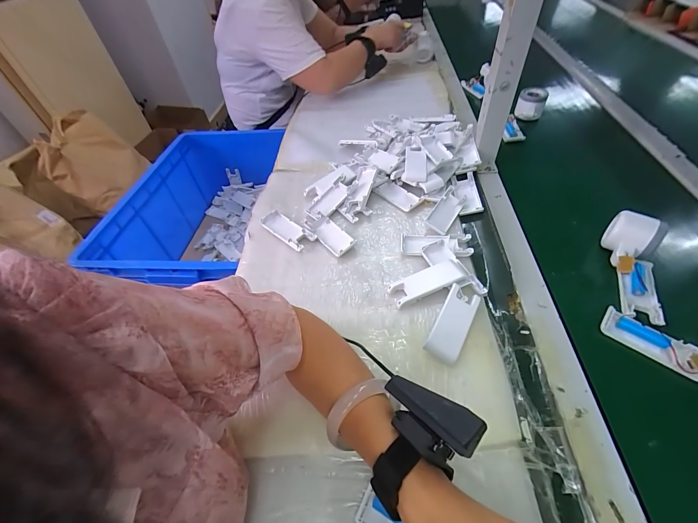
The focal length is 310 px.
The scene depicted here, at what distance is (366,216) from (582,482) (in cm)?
42.4

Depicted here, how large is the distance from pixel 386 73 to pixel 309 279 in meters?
0.817

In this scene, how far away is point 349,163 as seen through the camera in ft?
2.071

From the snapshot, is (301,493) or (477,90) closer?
(301,493)

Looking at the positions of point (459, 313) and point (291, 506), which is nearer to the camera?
point (291, 506)

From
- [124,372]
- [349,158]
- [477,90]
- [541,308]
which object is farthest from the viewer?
[477,90]

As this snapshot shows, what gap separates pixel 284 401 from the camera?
13.80 inches

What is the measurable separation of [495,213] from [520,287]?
5.62 inches

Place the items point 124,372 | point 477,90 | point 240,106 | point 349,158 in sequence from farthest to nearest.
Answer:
point 240,106, point 477,90, point 349,158, point 124,372

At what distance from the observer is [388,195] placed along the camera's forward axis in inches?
22.69

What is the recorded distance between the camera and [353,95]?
887 millimetres

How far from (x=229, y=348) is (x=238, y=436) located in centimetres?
14.4

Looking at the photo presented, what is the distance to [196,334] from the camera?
8.60 inches

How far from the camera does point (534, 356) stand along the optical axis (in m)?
0.371

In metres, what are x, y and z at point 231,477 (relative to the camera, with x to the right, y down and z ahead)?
(-0.091, 0.169, 0.244)

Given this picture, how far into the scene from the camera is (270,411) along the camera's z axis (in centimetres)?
34.4

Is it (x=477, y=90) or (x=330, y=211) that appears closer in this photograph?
(x=330, y=211)

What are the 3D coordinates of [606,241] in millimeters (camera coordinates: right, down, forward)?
(377, -30, 456)

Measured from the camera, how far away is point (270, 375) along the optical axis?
0.277 m

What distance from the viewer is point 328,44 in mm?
1116

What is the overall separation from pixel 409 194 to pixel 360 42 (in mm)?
545

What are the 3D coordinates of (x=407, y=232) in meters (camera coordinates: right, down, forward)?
(0.095, -0.046, 0.504)

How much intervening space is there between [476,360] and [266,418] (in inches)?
9.46
